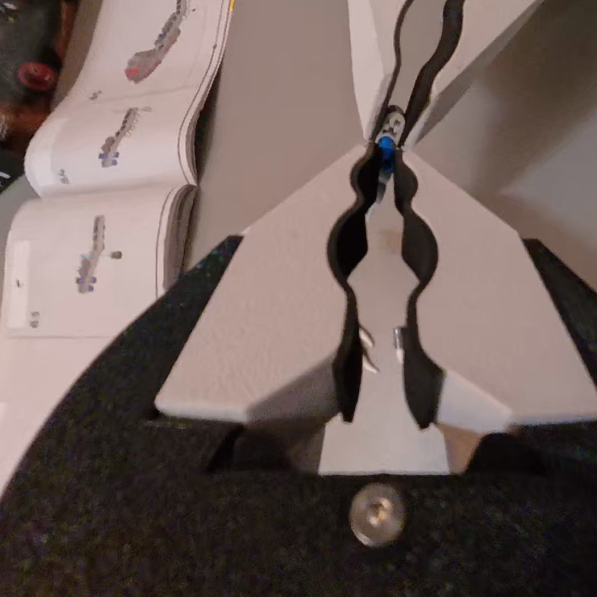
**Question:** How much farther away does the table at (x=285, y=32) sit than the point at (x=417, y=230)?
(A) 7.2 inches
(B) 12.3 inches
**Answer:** A

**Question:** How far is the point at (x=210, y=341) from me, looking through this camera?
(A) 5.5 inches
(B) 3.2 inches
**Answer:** B

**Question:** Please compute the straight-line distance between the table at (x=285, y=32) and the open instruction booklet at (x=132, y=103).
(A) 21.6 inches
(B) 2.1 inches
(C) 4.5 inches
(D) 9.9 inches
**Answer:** C

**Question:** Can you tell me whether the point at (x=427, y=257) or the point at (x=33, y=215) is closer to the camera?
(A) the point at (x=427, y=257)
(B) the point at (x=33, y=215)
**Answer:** A

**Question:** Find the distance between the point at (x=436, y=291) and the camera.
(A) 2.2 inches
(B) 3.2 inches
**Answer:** B

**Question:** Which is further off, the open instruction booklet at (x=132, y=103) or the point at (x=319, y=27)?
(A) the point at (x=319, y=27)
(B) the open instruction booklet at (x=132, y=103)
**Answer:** B

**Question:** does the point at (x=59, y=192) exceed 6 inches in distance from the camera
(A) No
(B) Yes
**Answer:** B

